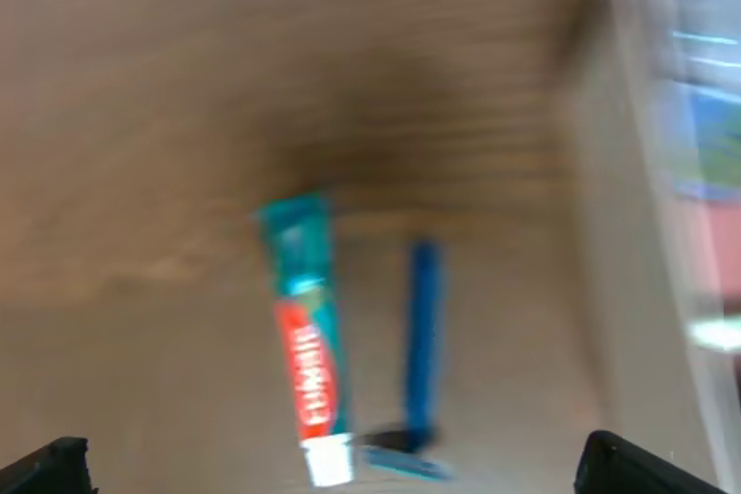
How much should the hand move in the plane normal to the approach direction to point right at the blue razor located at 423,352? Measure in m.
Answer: 0.051 m right, 0.073 m down
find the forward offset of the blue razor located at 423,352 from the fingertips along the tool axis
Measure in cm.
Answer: 14.6 cm
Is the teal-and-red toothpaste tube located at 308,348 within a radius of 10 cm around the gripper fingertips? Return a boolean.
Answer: False
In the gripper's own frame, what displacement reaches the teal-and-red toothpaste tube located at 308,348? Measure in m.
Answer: 0.007 m left, 0.065 m down, 0.137 m forward
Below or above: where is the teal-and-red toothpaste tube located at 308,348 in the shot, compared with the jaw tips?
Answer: Above
